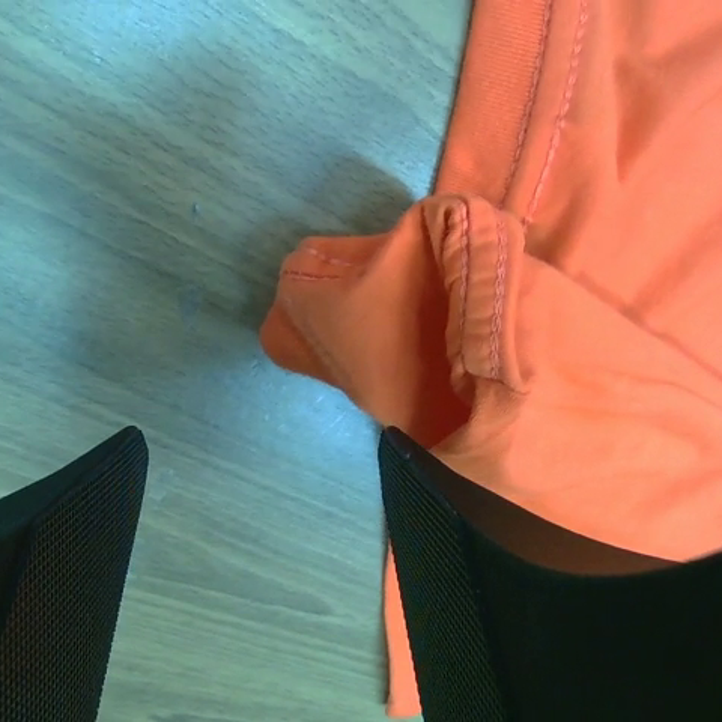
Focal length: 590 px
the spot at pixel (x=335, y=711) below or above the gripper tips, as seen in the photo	below
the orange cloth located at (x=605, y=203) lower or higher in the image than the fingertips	higher
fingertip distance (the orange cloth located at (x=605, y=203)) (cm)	11.8
